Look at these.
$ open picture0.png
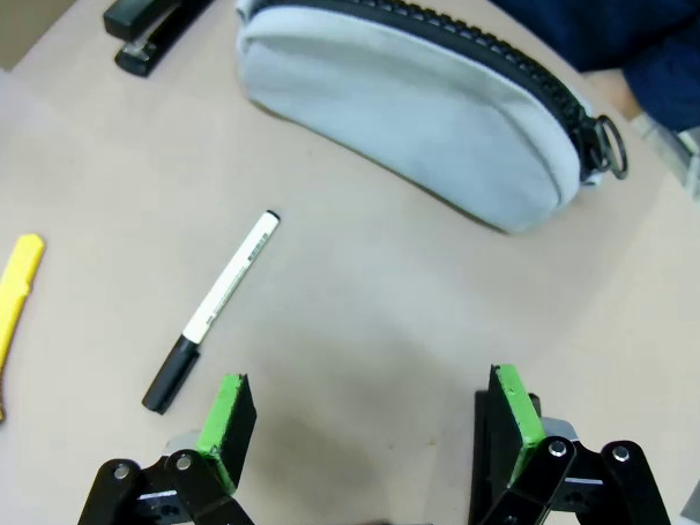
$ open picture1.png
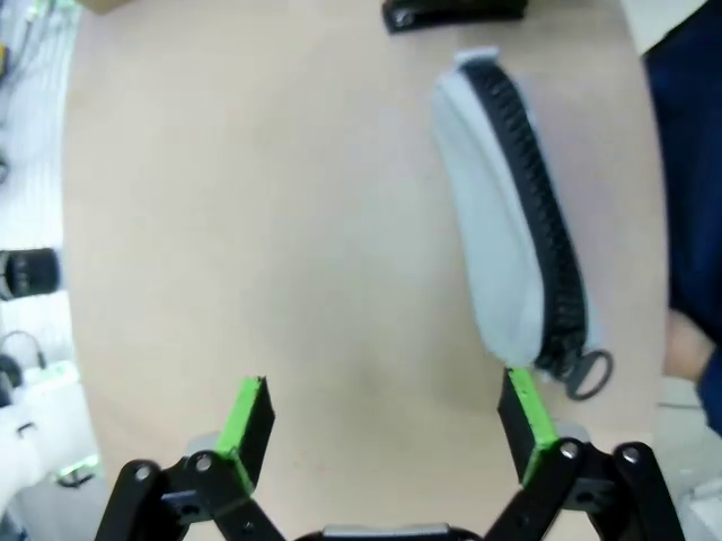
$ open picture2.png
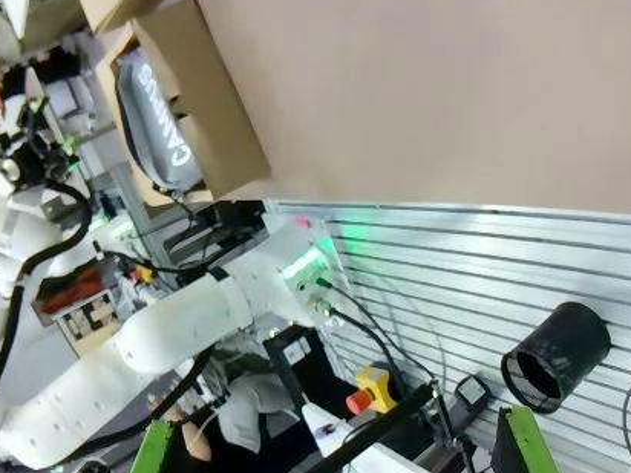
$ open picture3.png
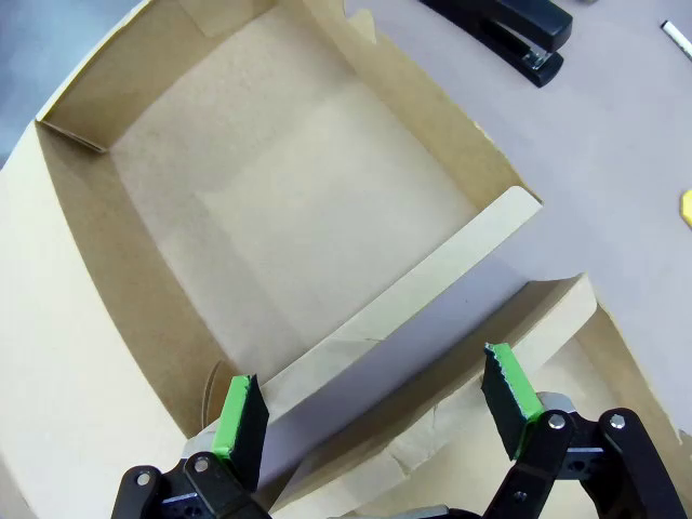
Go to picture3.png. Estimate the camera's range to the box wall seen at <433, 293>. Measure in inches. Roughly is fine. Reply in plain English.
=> 6 in from the camera.
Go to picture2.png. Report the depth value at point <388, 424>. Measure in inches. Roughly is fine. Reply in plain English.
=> Point <388, 424> sits about 26 in away.
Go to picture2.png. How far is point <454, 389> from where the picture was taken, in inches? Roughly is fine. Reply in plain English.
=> Looks like 34 in.
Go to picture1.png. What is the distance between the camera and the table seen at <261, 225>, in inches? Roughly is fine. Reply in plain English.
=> 13 in, roughly.
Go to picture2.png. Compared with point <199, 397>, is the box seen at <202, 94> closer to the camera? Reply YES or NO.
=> YES
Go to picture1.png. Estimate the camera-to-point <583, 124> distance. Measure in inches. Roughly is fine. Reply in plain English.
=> 11 in from the camera.
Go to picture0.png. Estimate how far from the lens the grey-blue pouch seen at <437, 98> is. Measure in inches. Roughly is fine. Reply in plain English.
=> 8 in from the camera.
